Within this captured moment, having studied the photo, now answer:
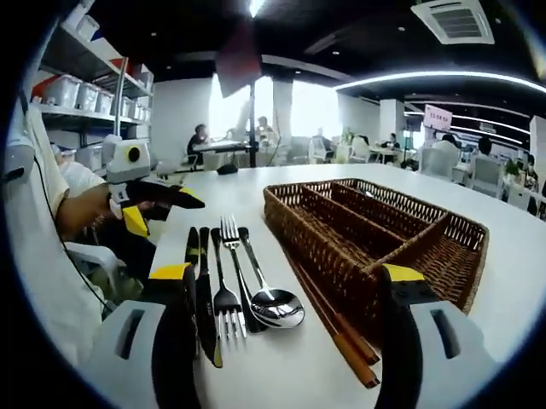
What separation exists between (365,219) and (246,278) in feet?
0.546

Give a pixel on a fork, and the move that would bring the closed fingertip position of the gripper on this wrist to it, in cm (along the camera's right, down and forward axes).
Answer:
[225,294], offset (-6.9, 5.1, 2.4)

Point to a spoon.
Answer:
(271, 298)

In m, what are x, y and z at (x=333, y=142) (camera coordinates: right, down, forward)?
(1.229, -1.149, 4.288)

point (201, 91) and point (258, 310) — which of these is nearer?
point (258, 310)

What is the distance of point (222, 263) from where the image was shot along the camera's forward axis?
0.654ft

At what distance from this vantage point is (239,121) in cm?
100.9

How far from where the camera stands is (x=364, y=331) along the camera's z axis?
104 millimetres

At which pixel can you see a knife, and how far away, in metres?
(205, 298), 0.141 metres

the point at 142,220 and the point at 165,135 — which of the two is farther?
the point at 165,135

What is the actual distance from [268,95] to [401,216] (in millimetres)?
4548

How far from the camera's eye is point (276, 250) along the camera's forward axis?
0.235 meters

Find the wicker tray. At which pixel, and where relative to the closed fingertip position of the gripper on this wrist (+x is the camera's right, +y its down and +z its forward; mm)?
[384, 247], offset (111, 17, 60)

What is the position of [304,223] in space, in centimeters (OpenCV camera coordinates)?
(2.4, 4.0, 20.2)

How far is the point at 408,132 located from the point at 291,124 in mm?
2878

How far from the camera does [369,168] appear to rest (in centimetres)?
92.7

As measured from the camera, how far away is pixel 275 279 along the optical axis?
0.594 feet

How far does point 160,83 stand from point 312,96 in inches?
159.80

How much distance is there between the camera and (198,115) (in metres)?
3.600

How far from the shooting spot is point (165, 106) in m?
3.235

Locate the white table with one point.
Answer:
(281, 375)

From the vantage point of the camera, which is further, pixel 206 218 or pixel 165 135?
pixel 165 135
